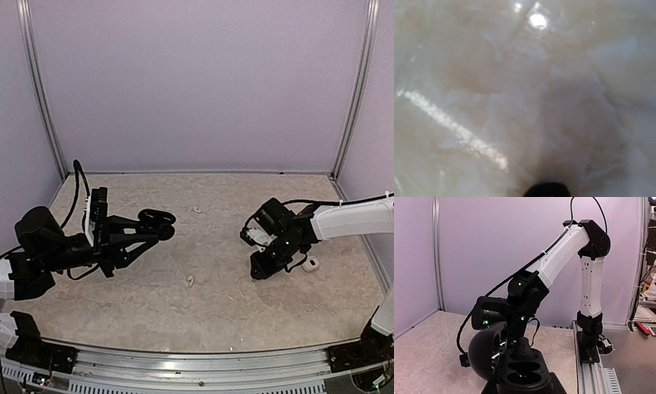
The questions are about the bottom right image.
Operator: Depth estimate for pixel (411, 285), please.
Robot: 27.2 inches.
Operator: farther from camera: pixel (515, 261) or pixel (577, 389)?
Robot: Pixel (515, 261) is further.
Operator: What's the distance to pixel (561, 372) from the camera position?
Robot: That's 18.9 inches.
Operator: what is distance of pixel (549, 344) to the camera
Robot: 24.7 inches from the camera.
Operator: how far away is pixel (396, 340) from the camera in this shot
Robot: The depth is 21.8 inches.
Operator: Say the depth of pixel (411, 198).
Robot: 22.9 inches or so.
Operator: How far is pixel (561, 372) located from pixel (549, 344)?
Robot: roughly 6.2 inches
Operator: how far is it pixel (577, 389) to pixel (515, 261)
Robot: It's about 23.2 inches.
